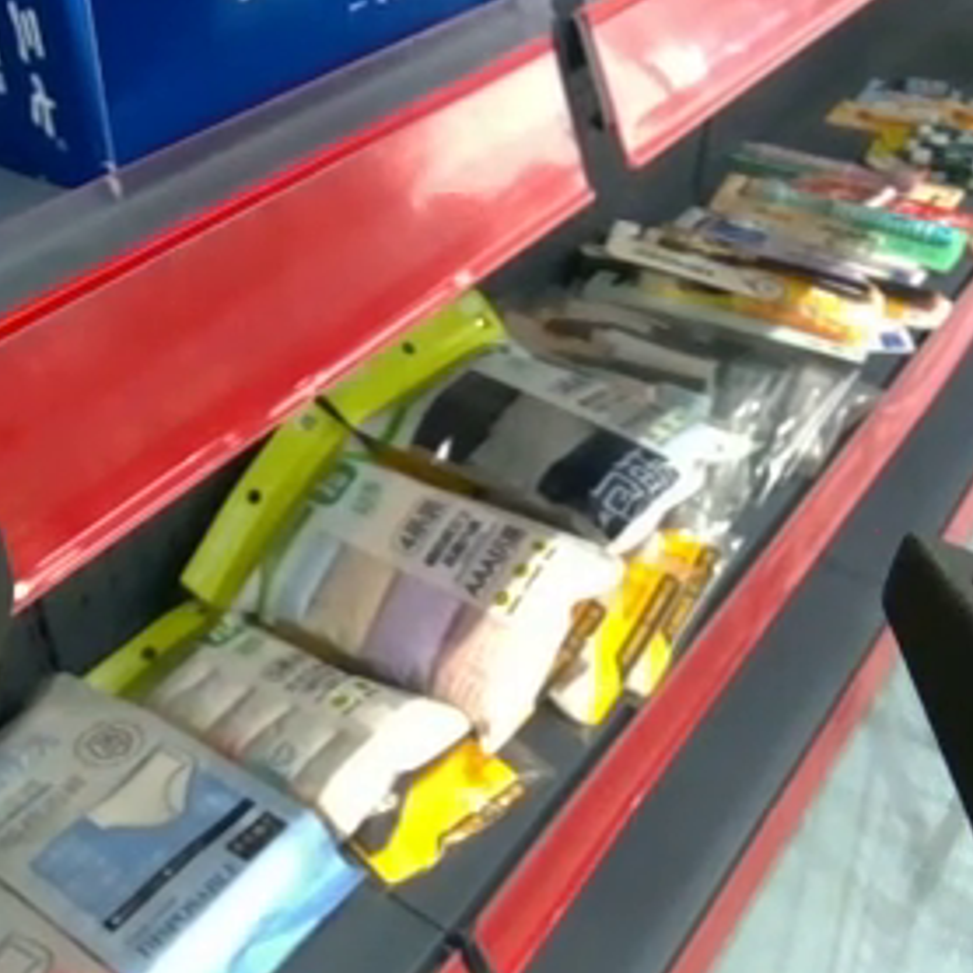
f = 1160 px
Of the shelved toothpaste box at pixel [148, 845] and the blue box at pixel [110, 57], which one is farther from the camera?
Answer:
the shelved toothpaste box
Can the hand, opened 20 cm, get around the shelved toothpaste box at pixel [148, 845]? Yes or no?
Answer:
yes
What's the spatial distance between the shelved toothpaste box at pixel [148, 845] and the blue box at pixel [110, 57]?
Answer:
42.3 cm
